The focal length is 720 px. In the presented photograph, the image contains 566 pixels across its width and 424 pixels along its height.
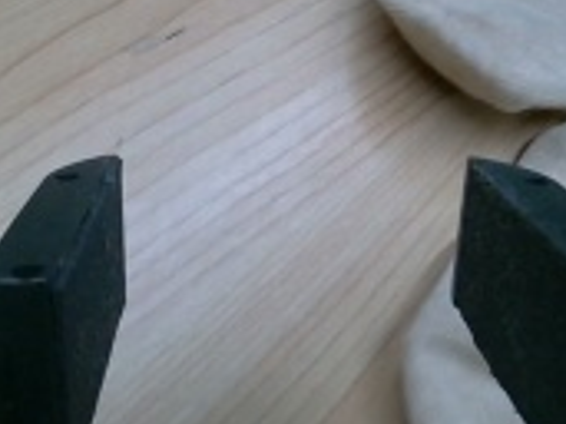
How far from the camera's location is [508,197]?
0.300ft

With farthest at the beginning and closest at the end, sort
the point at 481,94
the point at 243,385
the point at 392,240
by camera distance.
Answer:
the point at 481,94, the point at 392,240, the point at 243,385

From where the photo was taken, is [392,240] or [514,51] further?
[514,51]

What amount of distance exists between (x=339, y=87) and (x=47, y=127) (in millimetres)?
77

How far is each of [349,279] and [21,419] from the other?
100mm

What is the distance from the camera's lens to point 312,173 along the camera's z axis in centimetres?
17.8

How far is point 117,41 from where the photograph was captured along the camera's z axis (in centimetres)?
19.0

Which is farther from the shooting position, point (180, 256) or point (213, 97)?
point (213, 97)

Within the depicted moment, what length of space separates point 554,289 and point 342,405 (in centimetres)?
7.7

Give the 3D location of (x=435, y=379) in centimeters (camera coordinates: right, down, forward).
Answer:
(3.1, 3.4, 15.4)

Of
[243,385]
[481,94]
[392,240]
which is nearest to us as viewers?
[243,385]

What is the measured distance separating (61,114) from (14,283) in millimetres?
114

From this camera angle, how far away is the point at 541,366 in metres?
0.084

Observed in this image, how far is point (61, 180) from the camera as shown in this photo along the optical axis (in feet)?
0.310

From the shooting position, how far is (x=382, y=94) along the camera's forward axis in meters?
0.196

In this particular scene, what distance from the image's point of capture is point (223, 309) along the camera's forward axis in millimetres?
155

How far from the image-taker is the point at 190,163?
173 mm

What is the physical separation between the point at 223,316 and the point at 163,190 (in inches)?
1.35

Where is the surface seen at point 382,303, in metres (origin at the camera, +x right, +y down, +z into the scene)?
(0.021, 0.020, 0.163)

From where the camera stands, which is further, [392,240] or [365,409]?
[392,240]

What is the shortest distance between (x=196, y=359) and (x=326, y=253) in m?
0.039

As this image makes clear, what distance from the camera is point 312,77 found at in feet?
0.638

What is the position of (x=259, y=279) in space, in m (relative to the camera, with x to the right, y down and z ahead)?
(-0.006, 0.015, 0.161)
